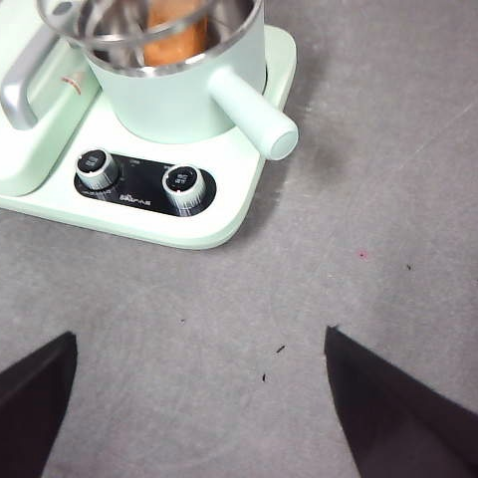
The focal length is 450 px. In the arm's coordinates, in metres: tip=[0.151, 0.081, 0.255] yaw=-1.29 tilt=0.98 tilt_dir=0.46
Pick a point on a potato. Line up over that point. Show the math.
Potato: pixel (174, 39)
Spot straight below the gripper: (284, 462)
Error right in the image ≈ -0.046 m
Error up in the image ≈ 0.292 m
Image right, in the arm's axes = (cos(yaw), sin(yaw)) = (cos(-1.29), sin(-1.29)) = (0.277, -0.961)
Image up, in the arm's axes = (-sin(yaw), cos(yaw)) = (0.961, 0.277)
Move = error right × image right + error up × image up = -0.046 × (0.277, -0.961) + 0.292 × (0.961, 0.277) = (0.268, 0.125) m
Goal = tip + move = (0.151, 0.081) + (0.268, 0.125) = (0.419, 0.206) m
Distance to move = √(0.268² + 0.125²) = 0.296 m
Lined up to begin with (within 0.02 m)? 0.296 ≥ 0.02, so no
